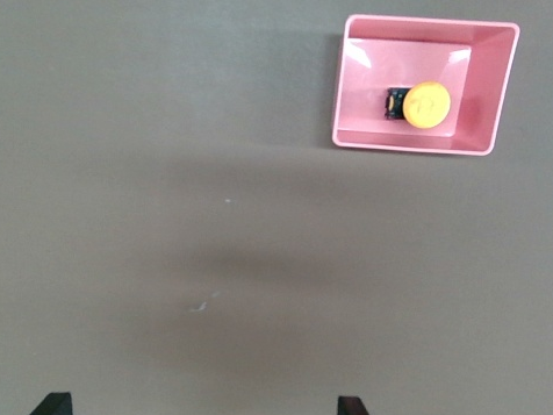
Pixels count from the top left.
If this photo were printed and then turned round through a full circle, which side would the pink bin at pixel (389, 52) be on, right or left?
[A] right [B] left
A
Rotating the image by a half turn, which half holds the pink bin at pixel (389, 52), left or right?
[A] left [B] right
A
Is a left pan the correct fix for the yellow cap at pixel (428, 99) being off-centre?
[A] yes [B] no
B
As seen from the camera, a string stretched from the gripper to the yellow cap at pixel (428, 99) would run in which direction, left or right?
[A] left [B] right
B
